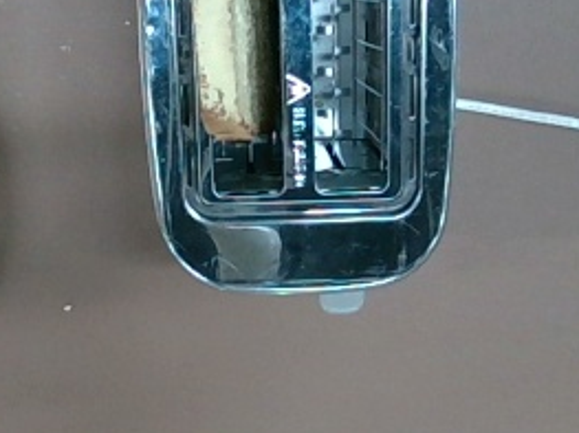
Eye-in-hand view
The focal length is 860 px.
Operator: Guess how far point 403,12 is from the lens. Use cm. Tell me briefly.
Robot: The camera is 42.3 centimeters from point 403,12.
Operator: What's the as-the-crow-flies distance from point 487,390 to point 84,130 in cm? Tell me briefly.
Robot: About 35.8 centimeters, straight-line.
Operator: How far is point 542,53 from point 201,27 in cm? Tell me briefly.
Robot: Around 28.3 centimeters, point to point.
Operator: Guess how far point 201,27 is from the lens. Use cm. Tell me briefly.
Robot: That's 42.3 centimeters.
Operator: Is point 205,409 more remote from the camera than point 289,185? True or false?
Robot: true
